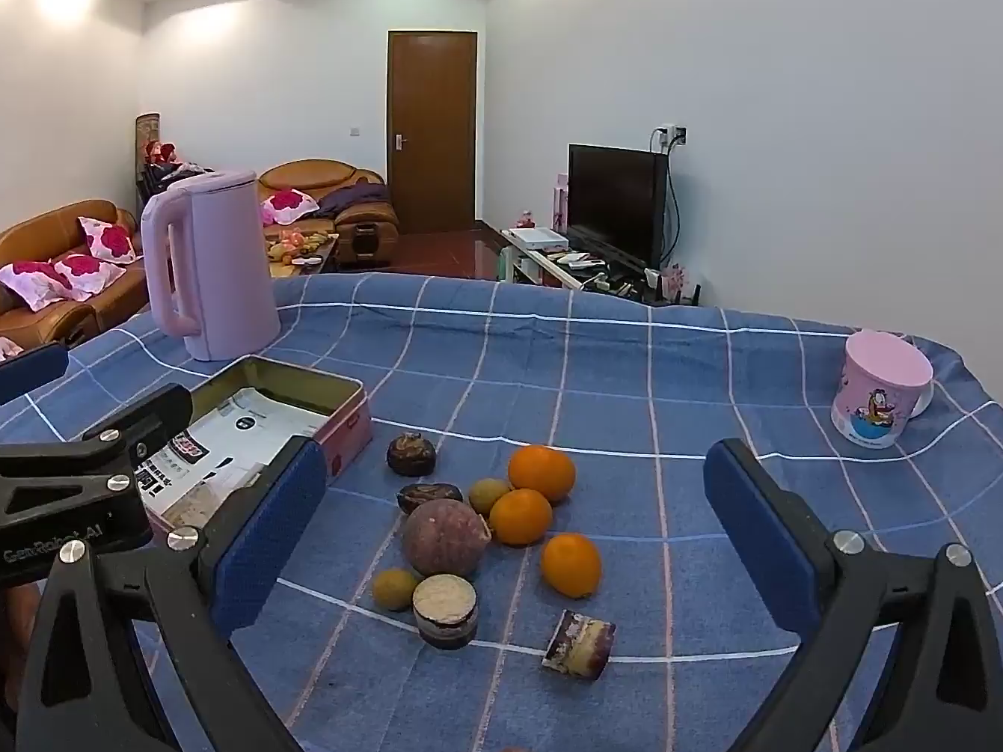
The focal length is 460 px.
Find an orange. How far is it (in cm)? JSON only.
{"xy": [543, 470], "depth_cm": 29.2}
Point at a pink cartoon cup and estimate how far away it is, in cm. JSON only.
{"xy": [883, 378], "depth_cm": 30.5}
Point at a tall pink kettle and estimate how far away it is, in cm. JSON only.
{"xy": [202, 227], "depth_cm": 42.3}
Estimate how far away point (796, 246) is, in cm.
117.1
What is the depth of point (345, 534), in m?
0.264
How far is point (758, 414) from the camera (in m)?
0.399
